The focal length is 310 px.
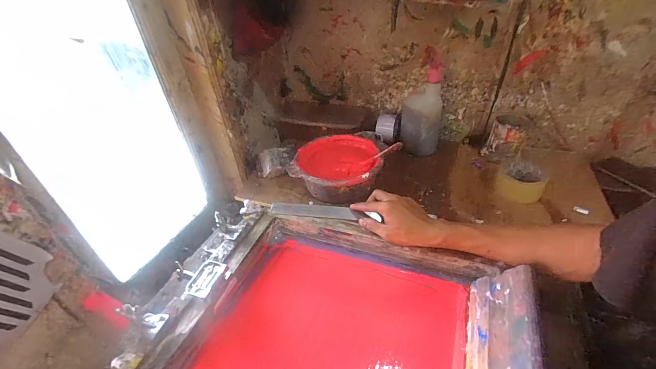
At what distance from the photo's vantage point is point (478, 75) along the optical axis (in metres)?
0.746

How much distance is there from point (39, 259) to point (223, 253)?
9.35 inches

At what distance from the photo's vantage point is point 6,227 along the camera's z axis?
1.235 ft

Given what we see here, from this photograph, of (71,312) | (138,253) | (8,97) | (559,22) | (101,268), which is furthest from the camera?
(138,253)

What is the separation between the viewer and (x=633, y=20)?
1.955 feet

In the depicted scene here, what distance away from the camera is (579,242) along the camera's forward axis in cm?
41.9

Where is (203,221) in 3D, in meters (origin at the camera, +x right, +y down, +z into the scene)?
(-0.317, 0.095, 0.788)

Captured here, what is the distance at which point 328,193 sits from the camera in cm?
68.3

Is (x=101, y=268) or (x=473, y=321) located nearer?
(x=473, y=321)

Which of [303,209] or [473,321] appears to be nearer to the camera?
[473,321]

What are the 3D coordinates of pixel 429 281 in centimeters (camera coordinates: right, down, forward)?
(16.8, 16.1, 51.1)

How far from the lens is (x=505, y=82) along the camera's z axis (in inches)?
28.77

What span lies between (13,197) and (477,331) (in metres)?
0.615

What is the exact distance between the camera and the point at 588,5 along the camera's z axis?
606 millimetres

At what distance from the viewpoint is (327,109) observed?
92.5cm

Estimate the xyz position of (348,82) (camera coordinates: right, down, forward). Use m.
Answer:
(0.057, -0.290, 0.880)

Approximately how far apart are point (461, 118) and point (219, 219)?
0.650 m

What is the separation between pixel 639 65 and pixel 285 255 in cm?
81.0

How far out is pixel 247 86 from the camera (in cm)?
77.6

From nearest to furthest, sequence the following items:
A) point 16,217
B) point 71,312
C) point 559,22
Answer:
point 16,217 → point 71,312 → point 559,22

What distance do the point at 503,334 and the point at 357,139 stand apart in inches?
19.48

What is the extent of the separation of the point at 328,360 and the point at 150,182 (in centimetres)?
174.5
